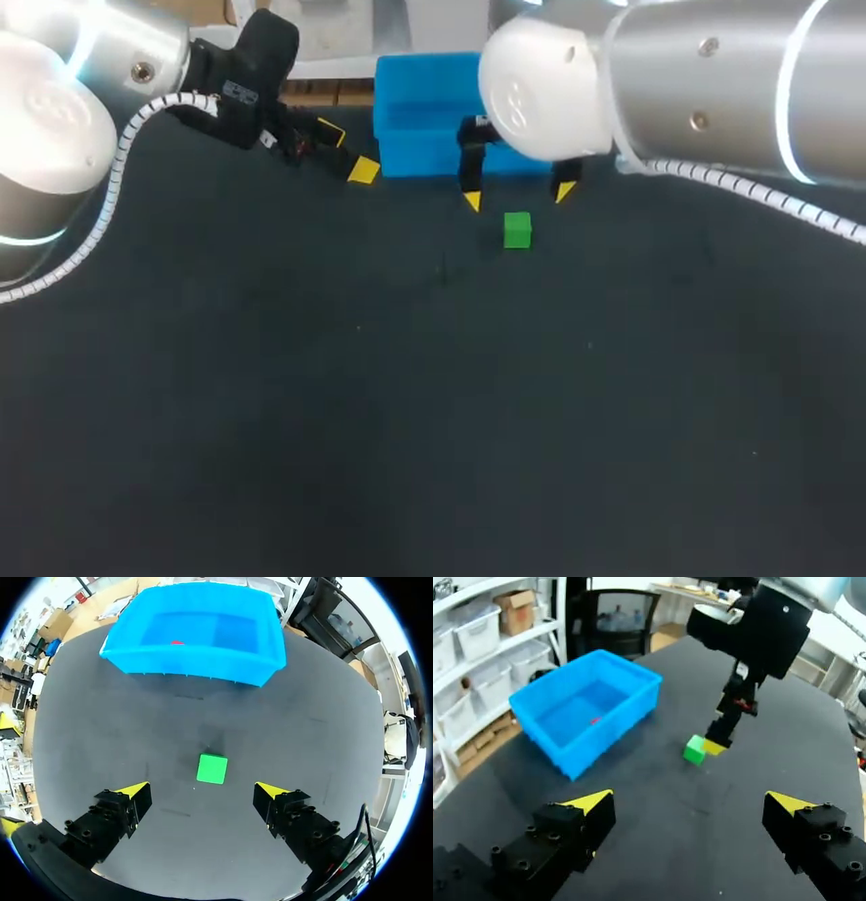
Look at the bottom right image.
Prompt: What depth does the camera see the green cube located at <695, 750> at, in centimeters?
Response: The camera is 30.8 cm from the green cube located at <695, 750>.

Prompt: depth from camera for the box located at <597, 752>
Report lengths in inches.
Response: Somewhere near 12.0 in.

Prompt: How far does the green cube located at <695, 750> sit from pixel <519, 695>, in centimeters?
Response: It comes to 30.4 cm.

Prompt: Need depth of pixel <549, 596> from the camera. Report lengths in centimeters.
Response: Maybe 129.3 cm.

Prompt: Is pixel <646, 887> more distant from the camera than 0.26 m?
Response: no

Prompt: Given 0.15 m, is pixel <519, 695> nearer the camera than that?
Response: no

